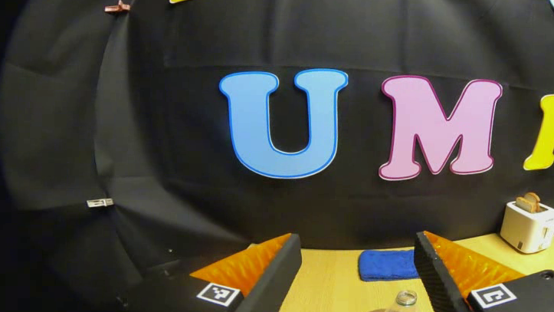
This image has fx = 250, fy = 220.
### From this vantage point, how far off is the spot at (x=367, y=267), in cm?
roughly 64.0 centimetres

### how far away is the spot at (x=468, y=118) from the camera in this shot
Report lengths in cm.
roughly 49.2 centimetres

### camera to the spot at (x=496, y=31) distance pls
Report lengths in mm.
roughly 400 millimetres

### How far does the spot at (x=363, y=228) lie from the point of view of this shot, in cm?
roughly 70.0 centimetres

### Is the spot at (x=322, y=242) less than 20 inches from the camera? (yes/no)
no

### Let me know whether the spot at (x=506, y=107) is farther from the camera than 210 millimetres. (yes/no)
yes

